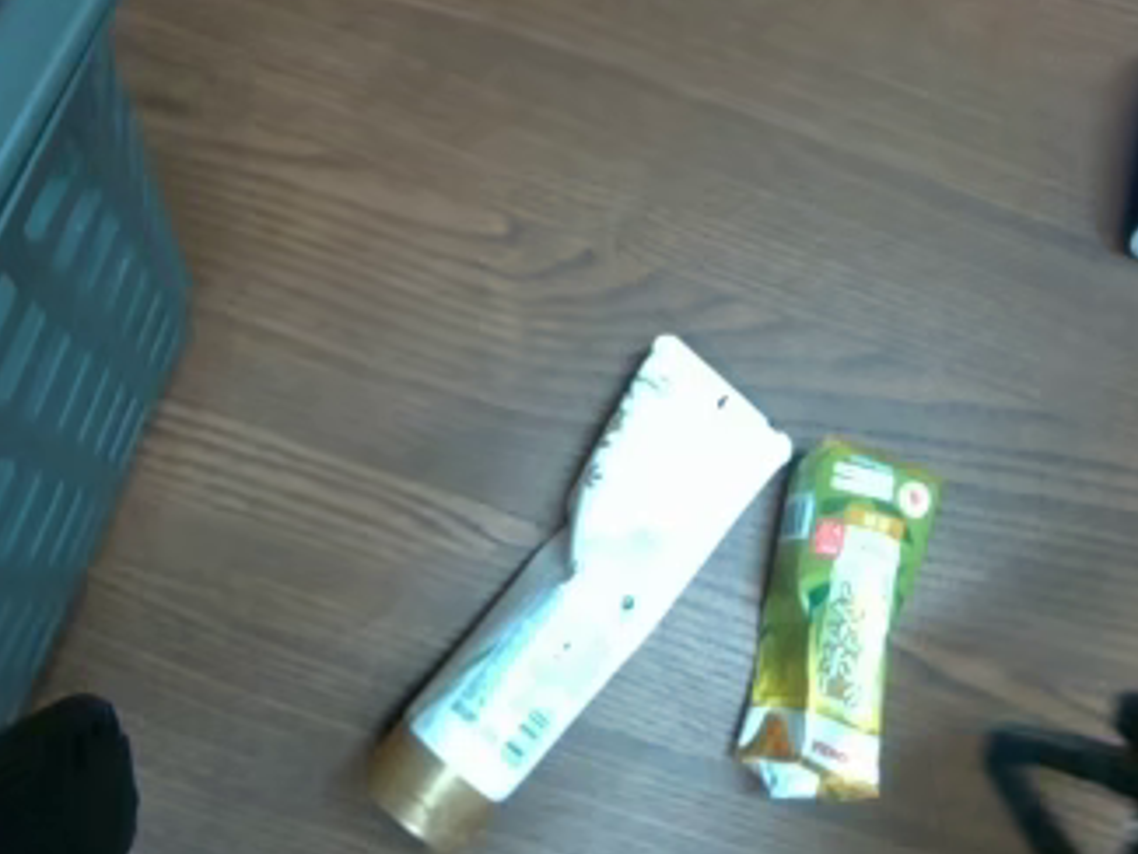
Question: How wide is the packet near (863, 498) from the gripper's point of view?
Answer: roughly 1.9 inches

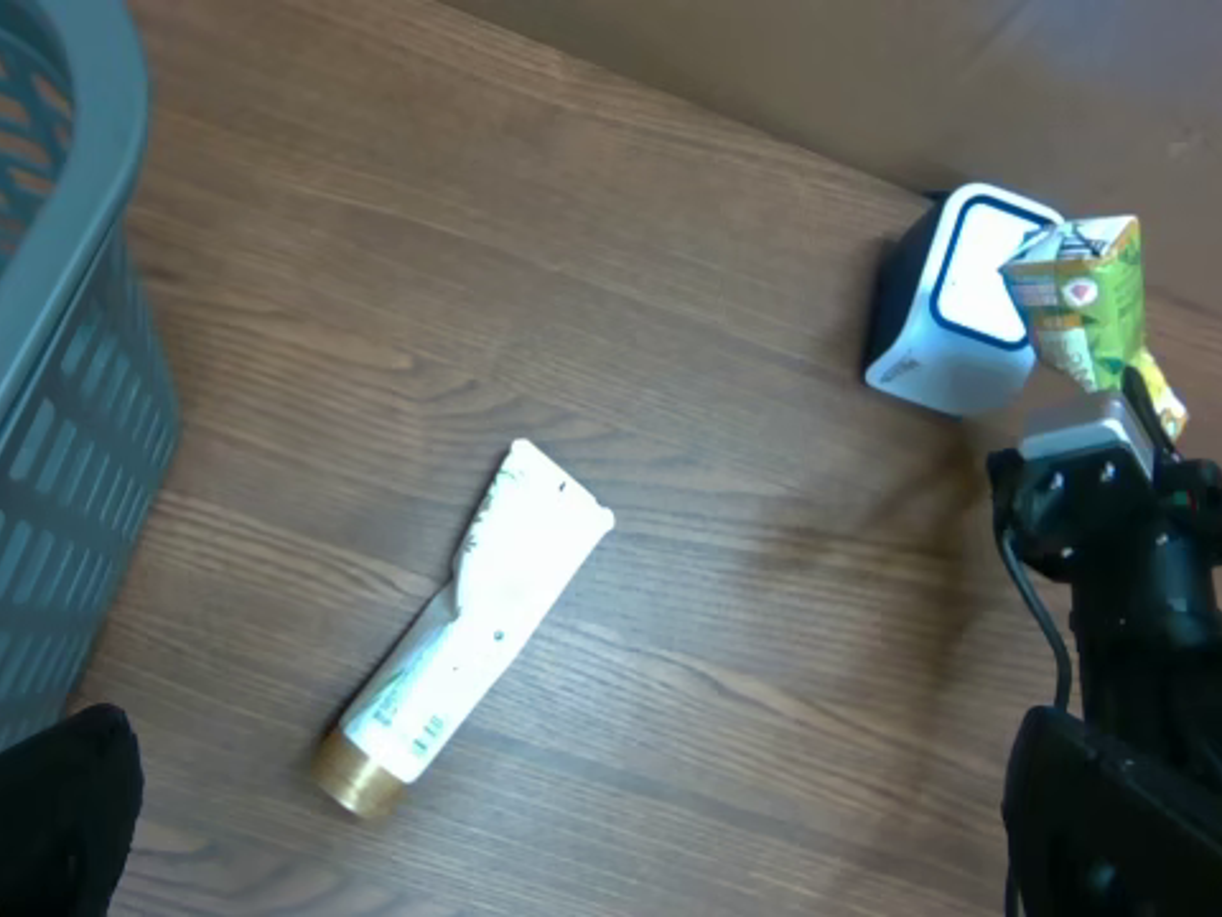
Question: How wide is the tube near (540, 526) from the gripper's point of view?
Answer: roughly 2.2 inches

